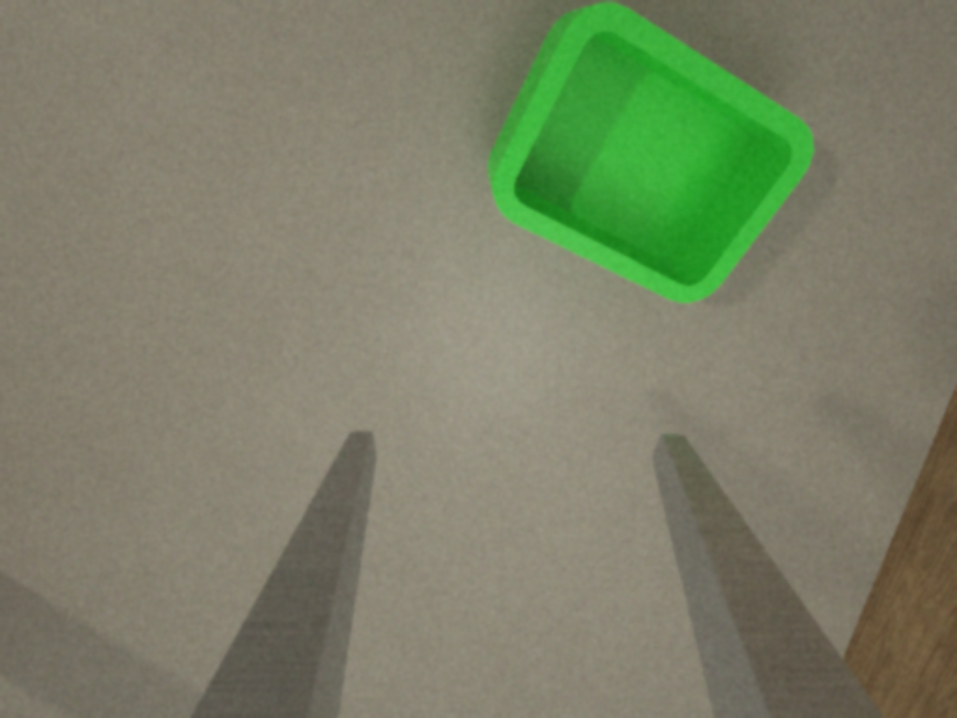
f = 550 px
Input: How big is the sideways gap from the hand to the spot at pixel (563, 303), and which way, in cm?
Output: 3.2 centimeters to the right or so.
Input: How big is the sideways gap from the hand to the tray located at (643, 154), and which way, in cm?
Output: 5.9 centimeters to the right or so.
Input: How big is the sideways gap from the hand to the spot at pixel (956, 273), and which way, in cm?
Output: 22.0 centimeters to the right or so.
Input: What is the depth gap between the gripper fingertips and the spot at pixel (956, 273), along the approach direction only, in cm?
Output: 13.9 centimeters from the fingertips.
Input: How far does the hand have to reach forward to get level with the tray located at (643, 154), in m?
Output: About 0.141 meters along the axis.
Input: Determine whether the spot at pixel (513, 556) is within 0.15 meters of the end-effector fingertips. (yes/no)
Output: No
